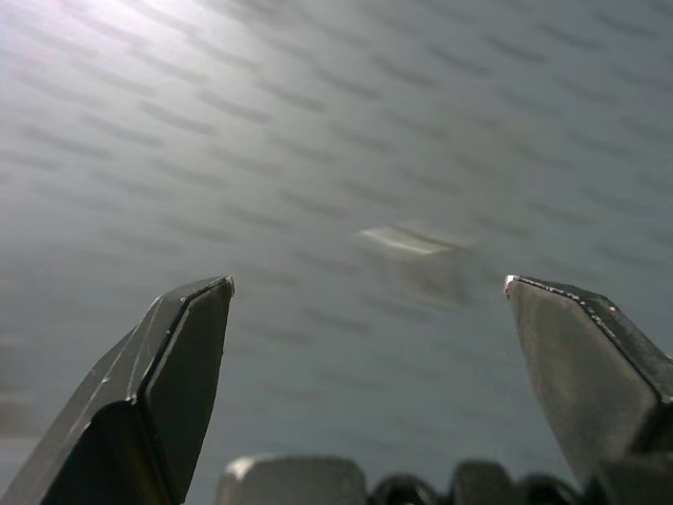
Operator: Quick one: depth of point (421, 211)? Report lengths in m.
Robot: ~0.178 m.
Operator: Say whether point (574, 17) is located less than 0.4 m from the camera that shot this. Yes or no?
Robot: Yes.
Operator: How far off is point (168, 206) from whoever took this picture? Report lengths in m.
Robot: ~0.188 m.
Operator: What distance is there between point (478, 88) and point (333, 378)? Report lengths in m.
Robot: ~0.140 m.
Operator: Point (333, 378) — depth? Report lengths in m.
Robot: ~0.172 m.
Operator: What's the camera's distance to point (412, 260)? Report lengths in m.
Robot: ~0.175 m.
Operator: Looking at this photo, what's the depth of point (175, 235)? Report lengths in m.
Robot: ~0.188 m.
